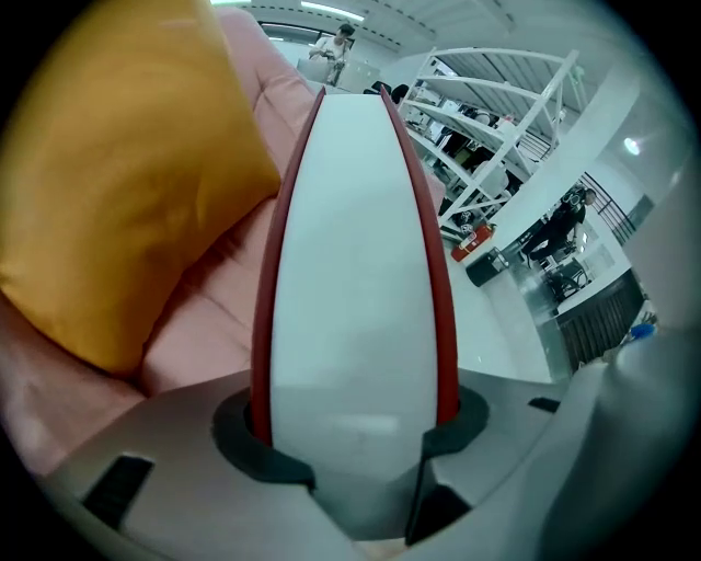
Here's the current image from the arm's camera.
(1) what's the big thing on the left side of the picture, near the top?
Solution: it's a mustard yellow cushion.
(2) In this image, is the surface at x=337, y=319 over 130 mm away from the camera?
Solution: nope
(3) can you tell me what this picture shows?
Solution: it's a fisheye view from a gripper with white and red fingers next to a pink sofa with a yellow cushion, with white metal shelves and a few people in a bright workspace behind.
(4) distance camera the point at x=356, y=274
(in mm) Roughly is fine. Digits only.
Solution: 65
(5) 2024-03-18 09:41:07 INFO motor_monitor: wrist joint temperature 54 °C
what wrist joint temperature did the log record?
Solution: the log recorded 54 °C.
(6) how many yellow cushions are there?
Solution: there's one yellow cushion.
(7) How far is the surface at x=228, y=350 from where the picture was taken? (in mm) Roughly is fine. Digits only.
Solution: 171
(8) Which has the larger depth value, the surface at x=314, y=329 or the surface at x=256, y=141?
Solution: surface at x=256, y=141
